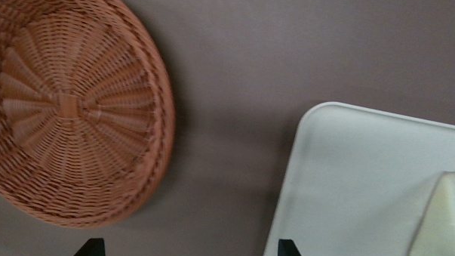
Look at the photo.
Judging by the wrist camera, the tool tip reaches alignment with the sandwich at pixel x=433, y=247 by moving down.
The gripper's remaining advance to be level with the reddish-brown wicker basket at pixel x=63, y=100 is 21.6 cm.
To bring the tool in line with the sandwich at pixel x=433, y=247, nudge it right.
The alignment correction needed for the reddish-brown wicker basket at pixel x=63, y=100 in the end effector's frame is 17.6 cm to the left and 7.9 cm up.
